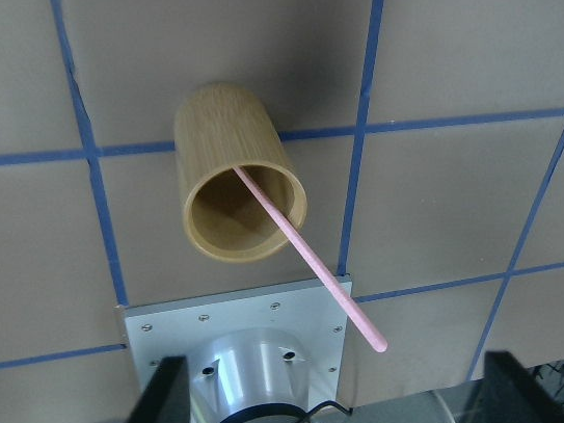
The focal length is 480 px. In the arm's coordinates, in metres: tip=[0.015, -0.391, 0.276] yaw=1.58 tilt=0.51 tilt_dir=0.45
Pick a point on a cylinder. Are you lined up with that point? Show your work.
Cylinder: at (224, 129)
Where the gripper would land: (241, 116)
Error right in the picture: about -0.013 m
Error up in the picture: about -0.003 m
Picture right, in the arm's axes = (cos(yaw), sin(yaw)) = (cos(1.58), sin(1.58)) = (-0.009, 1.000)
Picture up, in the arm's axes = (-sin(yaw), cos(yaw)) = (-1.000, -0.009)
Move = error right * picture right + error up * picture up = -0.013 * (-0.009, 1.000) + (-0.003) * (-1.000, -0.009) = (0.003, -0.013) m
Target = tip + move = (0.015, -0.391) + (0.003, -0.013) = (0.018, -0.404) m
Length of the move = sqrt(0.003^2 + (-0.013)^2) = 0.013 m
Lined up (within 0.02 m)? 0.013 < 0.02, so yes
